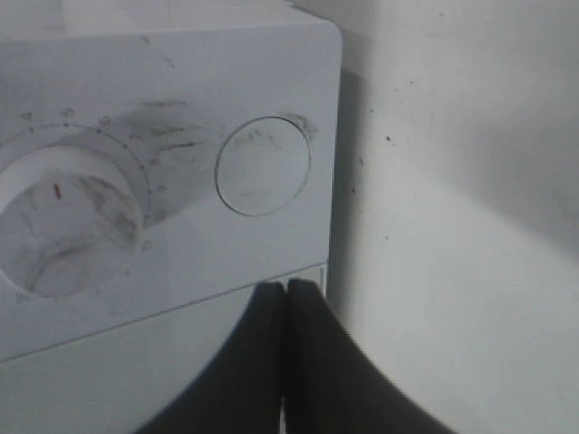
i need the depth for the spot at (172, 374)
8.0 inches
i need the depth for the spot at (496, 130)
5.8 inches
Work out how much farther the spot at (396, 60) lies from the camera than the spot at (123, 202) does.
1.3 inches
